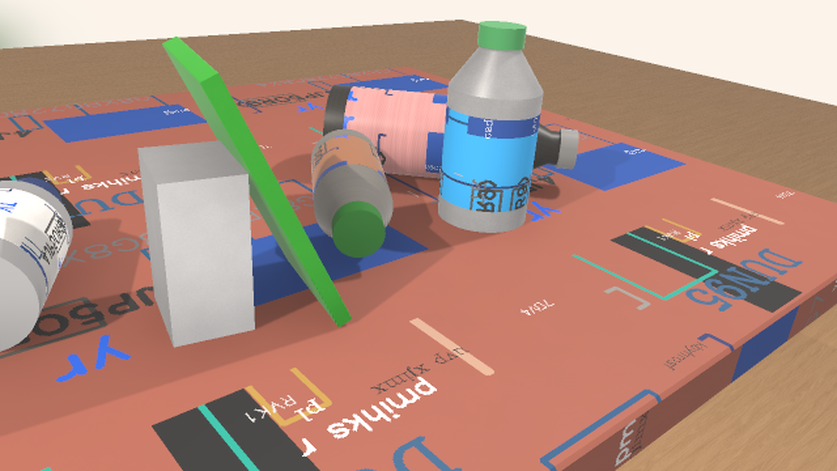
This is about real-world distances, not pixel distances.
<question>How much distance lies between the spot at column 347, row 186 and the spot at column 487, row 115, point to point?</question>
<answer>roughly 9.9 cm</answer>
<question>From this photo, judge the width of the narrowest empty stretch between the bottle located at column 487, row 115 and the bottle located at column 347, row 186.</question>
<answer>roughly 3.9 cm</answer>
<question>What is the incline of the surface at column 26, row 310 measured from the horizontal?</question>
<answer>roughly 90 degrees</answer>
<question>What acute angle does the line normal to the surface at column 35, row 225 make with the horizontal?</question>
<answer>roughly 42 degrees</answer>
